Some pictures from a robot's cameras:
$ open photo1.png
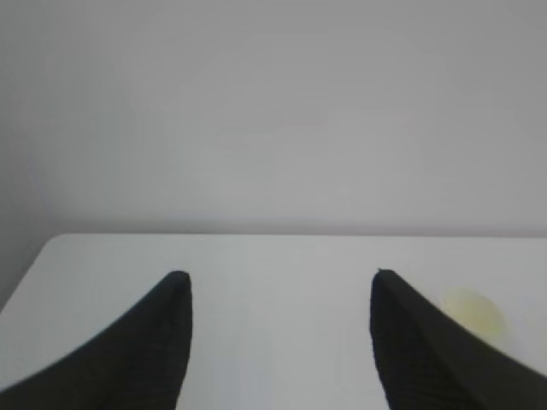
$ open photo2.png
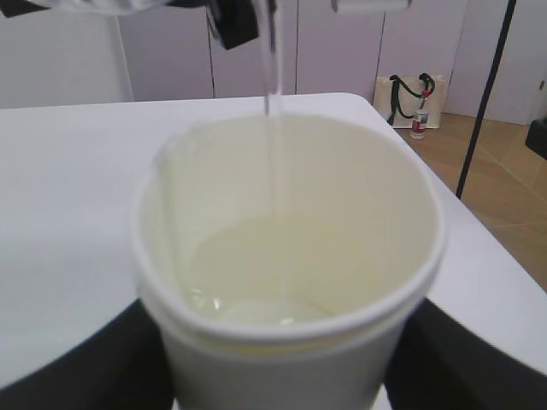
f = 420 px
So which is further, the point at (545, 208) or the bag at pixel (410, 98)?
The bag at pixel (410, 98).
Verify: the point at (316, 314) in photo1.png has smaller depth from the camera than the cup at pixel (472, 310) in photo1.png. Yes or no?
No.
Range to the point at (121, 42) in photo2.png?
1855 mm.
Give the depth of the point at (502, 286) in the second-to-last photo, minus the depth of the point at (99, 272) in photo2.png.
390 mm.
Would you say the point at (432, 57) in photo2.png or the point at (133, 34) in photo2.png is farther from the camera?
The point at (432, 57) in photo2.png.
